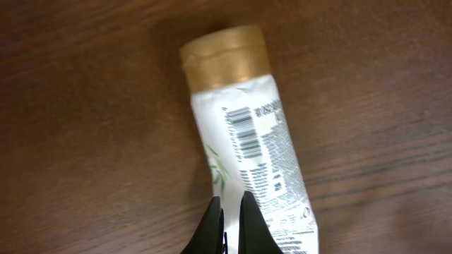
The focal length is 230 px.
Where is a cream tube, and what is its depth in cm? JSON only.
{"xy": [236, 102], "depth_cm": 11.5}
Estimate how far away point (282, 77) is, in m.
0.16
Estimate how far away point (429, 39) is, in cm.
14.9
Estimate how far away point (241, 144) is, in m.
0.12
